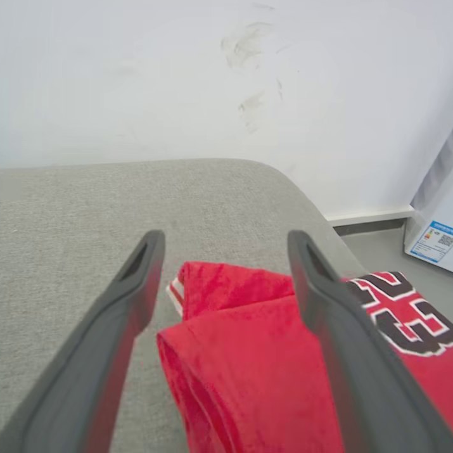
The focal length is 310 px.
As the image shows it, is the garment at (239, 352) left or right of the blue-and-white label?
left
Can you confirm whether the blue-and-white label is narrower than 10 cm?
yes
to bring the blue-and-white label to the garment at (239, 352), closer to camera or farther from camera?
closer
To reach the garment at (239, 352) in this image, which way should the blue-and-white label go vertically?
down
